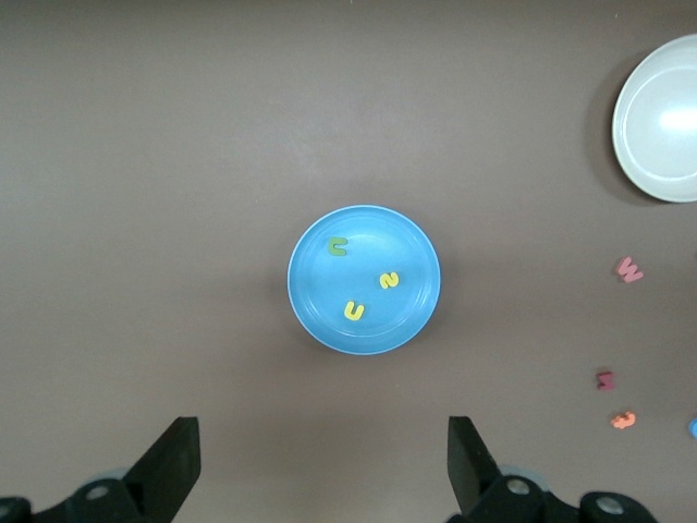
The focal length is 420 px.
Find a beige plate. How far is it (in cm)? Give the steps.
Location: (664, 121)
Opposite edges: (653, 50), (653, 197)
Apparent span = 197 - 50 = 147 px
Physical span: about 17.6 cm
Depth = focal length * physical span / apparent span = 420 * 17.6 / 147 = 50.3 cm
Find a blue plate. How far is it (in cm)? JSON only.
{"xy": [370, 234], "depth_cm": 55.4}
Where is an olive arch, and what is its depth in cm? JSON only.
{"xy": [339, 247], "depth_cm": 55.5}
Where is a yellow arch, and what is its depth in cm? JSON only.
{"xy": [353, 312], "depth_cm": 56.8}
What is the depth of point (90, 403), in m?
0.594
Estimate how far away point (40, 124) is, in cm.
53.3
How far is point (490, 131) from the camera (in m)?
0.539
